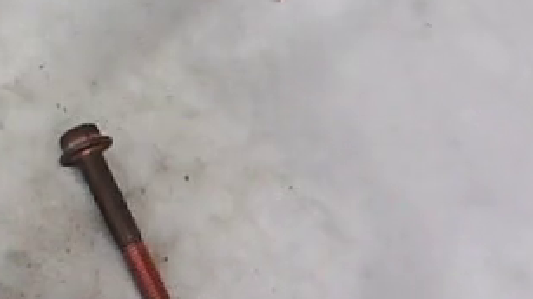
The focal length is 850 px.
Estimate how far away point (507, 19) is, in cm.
41.6
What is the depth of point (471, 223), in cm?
35.8
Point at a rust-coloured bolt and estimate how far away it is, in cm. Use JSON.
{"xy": [82, 146], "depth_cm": 30.4}
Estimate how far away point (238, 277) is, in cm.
31.7
